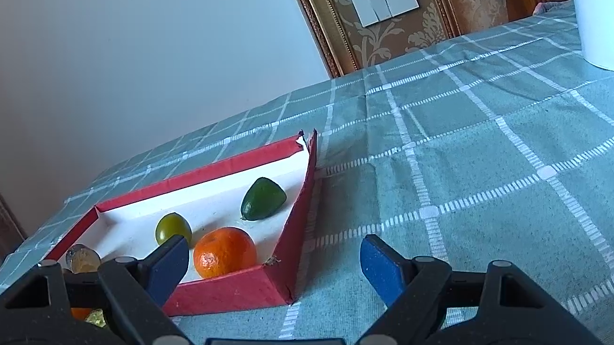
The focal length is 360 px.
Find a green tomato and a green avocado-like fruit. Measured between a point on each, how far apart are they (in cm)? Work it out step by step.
Green tomato: pixel (172, 224), depth: about 27.8 cm
Green avocado-like fruit: pixel (264, 198), depth: about 29.4 cm
Offset across the image: about 7.8 cm
Depth offset = 29.4 - 27.8 = 1.6 cm
Total distance = sqrt(offset across the image^2 + depth offset^2) = sqrt(7.8^2 + 1.6^2) = 8.0 cm
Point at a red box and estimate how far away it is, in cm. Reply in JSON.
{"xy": [119, 226], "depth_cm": 42.9}
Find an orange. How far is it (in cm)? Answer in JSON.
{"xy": [225, 249], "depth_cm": 22.7}
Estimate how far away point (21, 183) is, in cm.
101.4
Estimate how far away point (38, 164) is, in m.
1.001
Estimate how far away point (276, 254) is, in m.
0.198
